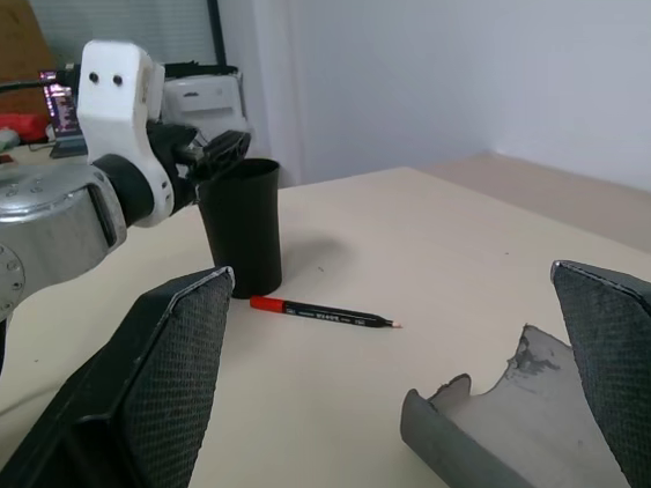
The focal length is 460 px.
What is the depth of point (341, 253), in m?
0.514
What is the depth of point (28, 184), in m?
0.246
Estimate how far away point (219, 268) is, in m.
0.096
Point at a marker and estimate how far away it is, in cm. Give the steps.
Position in the image: (271, 304)
Edge pixels: (250, 301), (401, 325)
Size in the image = √((401 - 250)² + (325 - 301)²) = 153 px
Actual size ≈ 14.1 cm
Depth = focal length · actual size / size in the image = 460 · 14.1 / 153 = 42.4 cm
